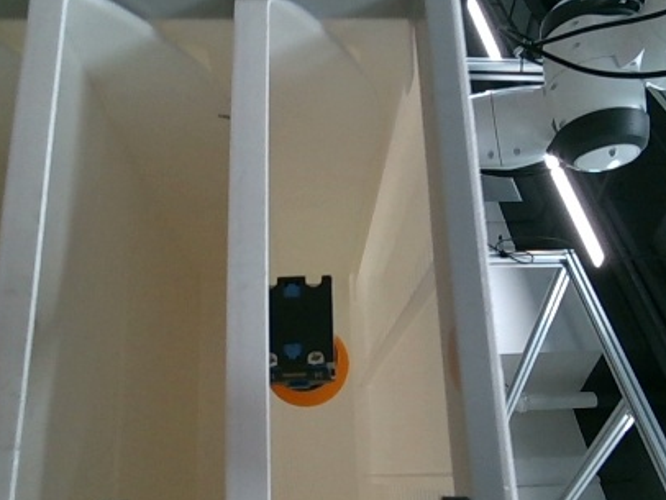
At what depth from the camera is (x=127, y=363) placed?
0.277 metres

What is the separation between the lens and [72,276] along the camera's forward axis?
0.212 meters

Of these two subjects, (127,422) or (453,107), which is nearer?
(453,107)

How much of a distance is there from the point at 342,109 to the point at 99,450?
0.167 m

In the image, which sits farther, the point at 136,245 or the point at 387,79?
the point at 136,245

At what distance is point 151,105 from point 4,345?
12.6 cm

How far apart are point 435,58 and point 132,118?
0.427 feet

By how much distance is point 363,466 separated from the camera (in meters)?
0.465

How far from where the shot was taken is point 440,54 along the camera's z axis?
0.706ft

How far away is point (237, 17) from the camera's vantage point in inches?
8.59

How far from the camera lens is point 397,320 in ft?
0.986

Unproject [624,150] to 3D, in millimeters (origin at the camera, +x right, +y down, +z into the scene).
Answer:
(305, -104, 671)

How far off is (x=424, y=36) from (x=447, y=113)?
3.3 cm

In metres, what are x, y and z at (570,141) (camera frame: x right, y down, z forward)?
(0.255, -0.116, 0.690)

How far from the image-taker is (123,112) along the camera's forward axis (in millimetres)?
263

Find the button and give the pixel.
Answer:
[342, 364]

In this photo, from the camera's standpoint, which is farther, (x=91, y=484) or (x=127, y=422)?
(x=127, y=422)

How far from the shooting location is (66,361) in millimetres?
204
